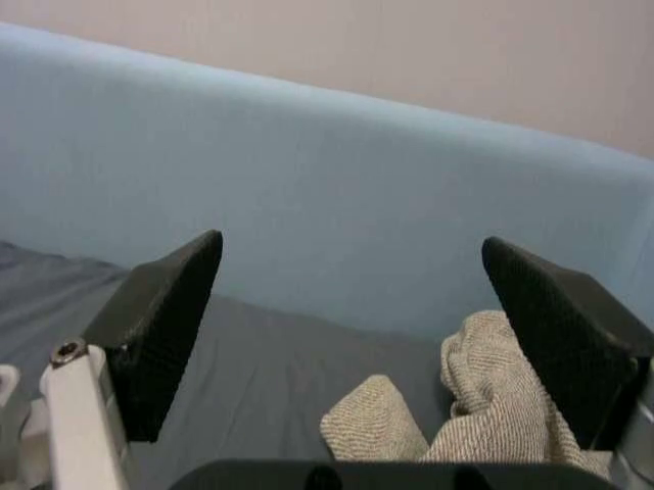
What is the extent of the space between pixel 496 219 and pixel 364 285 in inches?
11.56

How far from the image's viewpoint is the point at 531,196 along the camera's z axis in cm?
67.8

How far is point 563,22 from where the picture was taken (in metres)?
0.721

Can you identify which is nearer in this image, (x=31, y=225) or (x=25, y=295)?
(x=25, y=295)

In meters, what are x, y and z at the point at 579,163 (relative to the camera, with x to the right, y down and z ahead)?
(0.518, -0.123, 0.666)

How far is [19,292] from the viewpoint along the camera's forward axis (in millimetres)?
585

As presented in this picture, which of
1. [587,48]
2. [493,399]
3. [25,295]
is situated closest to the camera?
[493,399]

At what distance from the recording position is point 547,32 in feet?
2.389

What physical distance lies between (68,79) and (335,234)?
2.030 feet

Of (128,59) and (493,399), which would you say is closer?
(493,399)

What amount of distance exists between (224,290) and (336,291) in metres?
0.258

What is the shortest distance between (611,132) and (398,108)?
52.1 centimetres

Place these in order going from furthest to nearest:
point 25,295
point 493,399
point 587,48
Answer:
1. point 587,48
2. point 25,295
3. point 493,399

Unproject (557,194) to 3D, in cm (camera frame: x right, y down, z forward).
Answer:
(47.7, -7.8, 67.3)

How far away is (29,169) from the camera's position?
29.43 inches

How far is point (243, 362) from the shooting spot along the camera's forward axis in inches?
21.71

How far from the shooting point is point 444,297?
73.0 centimetres

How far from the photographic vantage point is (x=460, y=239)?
70.3 centimetres

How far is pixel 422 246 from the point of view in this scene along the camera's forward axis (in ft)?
2.335

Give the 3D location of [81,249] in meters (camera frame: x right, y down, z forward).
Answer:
(-0.566, 0.008, 0.773)

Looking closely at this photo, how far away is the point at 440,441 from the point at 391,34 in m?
0.659

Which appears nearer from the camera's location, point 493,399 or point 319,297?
point 493,399

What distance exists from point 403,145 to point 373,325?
0.993 ft
